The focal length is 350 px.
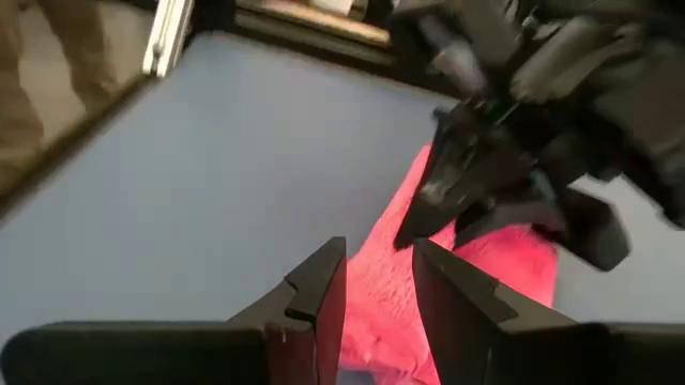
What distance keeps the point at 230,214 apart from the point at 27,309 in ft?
0.318

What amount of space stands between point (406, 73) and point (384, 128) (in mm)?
119

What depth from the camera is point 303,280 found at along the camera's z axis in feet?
0.242

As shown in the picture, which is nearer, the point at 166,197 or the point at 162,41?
the point at 166,197

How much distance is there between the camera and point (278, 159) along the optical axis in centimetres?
25.2

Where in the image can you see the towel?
[514, 263]

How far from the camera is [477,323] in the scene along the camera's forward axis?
6.3 cm

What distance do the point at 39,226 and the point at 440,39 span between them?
21.9cm

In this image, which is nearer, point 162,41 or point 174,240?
point 174,240

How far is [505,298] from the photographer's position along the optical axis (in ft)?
0.218

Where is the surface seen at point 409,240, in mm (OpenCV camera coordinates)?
(34, 24, 184)

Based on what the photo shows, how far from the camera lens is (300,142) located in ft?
0.896

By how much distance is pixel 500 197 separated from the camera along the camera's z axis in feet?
0.606

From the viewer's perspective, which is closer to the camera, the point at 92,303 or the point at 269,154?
the point at 92,303

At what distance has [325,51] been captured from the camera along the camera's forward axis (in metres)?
0.393

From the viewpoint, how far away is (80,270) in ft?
0.523

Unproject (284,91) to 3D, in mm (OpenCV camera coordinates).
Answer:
(-58, -97, 325)

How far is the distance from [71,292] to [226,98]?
0.626 feet
